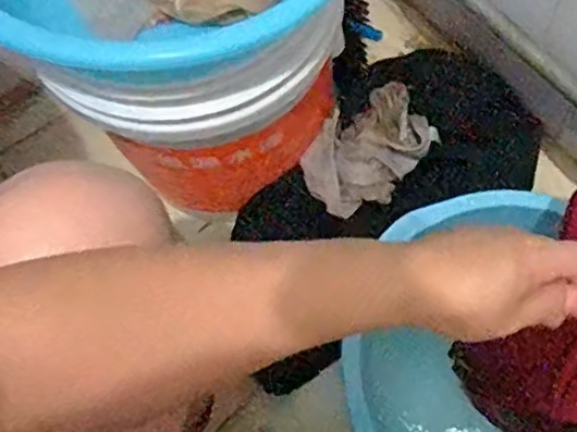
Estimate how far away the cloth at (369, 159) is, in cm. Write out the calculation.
Edges: (406, 87), (316, 200)
Real size ≈ 17.6 cm
Apparent size = sqrt((406 - 316)^2 + (200 - 87)^2) = 144 px
Focal length ≈ 670 px
Distance from the camera = focal length * real size / apparent size = 670 * 17.6 / 144 = 81.9 cm
